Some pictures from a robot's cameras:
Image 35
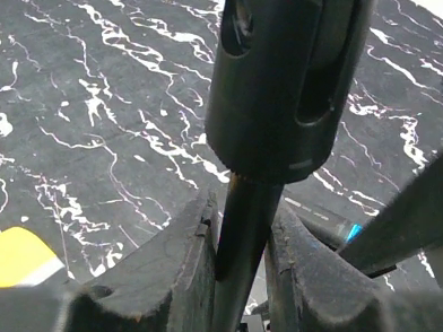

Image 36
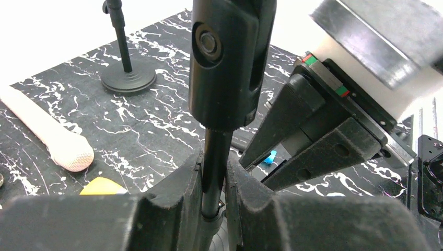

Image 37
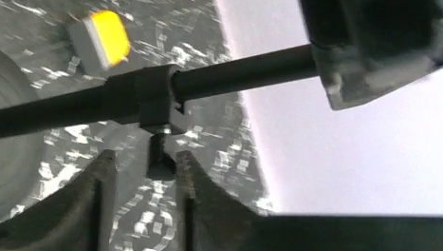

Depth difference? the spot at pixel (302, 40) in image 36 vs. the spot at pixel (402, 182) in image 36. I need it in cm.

25.9cm.

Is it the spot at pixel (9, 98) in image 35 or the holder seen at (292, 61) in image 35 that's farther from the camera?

The spot at pixel (9, 98) in image 35.

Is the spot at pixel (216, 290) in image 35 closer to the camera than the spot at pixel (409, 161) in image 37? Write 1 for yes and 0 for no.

1

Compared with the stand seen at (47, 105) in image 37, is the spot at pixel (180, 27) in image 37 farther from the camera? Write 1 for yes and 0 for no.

1

